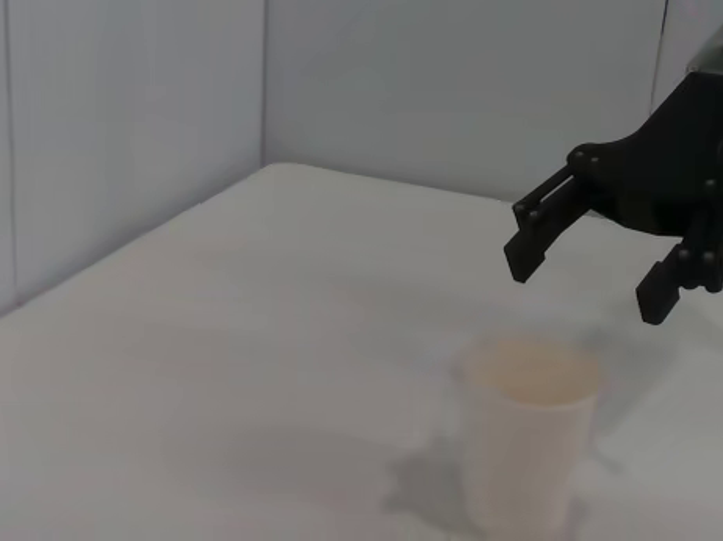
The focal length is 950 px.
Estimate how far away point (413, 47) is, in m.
0.923
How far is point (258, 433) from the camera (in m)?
0.521
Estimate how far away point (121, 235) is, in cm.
73.7
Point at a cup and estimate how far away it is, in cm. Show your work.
Location: (528, 432)
Endpoints: (462, 437), (587, 437)
Size in the image = 587 - 462 = 125 px
True size: about 6.0 cm
Distance from the camera = focal length * true size / size in the image = 950 * 6.0 / 125 = 45.6 cm
